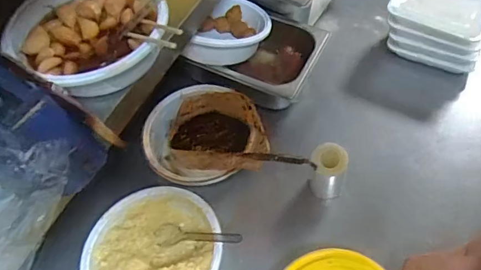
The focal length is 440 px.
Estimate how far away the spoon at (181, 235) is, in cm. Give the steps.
Edge pixels: (156, 240), (242, 235)
Actual size across the view ≈ 11.5 cm
Size in pixels = √((242 - 156)² + (240 - 235)²) = 86 px
Distance = focal length · actual size / size in pixels = 440 · 11.5 / 86 = 58.8 cm
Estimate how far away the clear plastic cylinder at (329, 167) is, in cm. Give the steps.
Edge pixels: (329, 142), (329, 199)
Actual size across the view ≈ 8.6 cm
Size in pixels = 199 - 142 = 57 px
Distance = focal length · actual size / size in pixels = 440 · 8.6 / 57 = 66.4 cm
